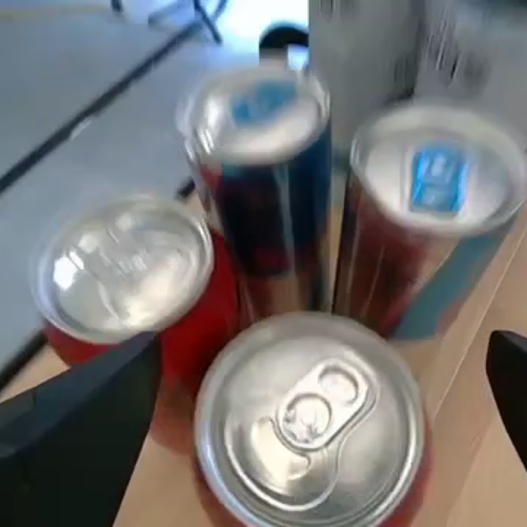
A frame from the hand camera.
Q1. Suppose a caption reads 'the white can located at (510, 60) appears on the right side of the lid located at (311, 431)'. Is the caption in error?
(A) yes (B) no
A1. (B) no

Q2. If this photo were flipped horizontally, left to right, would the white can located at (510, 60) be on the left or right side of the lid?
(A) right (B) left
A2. (B) left

